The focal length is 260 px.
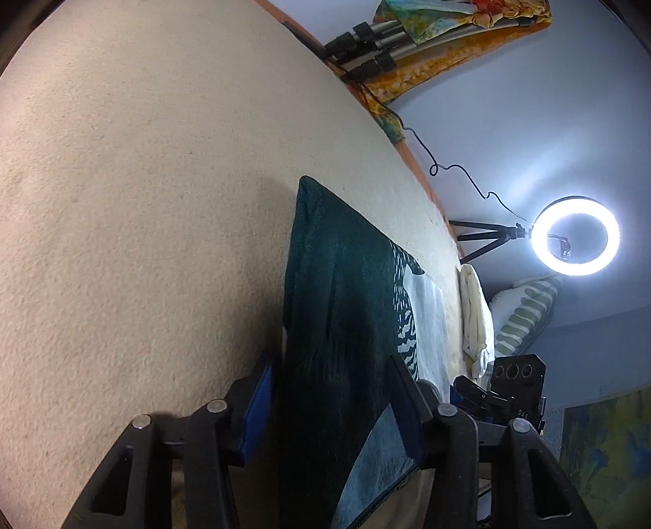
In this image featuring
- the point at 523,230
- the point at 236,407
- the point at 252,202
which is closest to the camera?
the point at 236,407

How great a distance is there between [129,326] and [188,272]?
27mm

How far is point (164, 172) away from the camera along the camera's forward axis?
0.260 ft

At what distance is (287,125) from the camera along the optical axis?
15.2 centimetres

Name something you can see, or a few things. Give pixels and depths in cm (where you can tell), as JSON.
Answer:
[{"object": "striped pillow", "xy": [524, 316], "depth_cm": 77.8}, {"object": "lit ring light", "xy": [575, 235]}, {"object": "beige blanket", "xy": [133, 205], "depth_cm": 6.8}, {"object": "folded tripod", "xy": [382, 37]}, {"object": "cream cloth", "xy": [476, 316], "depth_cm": 45.3}]

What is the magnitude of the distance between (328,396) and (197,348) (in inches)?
2.50

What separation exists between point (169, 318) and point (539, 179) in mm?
673

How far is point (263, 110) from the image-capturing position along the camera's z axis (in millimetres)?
136

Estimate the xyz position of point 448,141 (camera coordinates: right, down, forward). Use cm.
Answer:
(23.1, -23.6, 42.1)

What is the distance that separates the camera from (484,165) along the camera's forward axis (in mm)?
447

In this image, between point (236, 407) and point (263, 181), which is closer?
point (236, 407)

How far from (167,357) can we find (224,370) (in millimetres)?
21

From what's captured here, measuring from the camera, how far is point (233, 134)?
4.40 inches

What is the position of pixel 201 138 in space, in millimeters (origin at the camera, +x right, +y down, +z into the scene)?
(-53, -56, 96)

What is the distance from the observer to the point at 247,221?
0.350 ft

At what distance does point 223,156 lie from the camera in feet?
0.34

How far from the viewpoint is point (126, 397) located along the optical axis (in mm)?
50

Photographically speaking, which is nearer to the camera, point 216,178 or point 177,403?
point 177,403
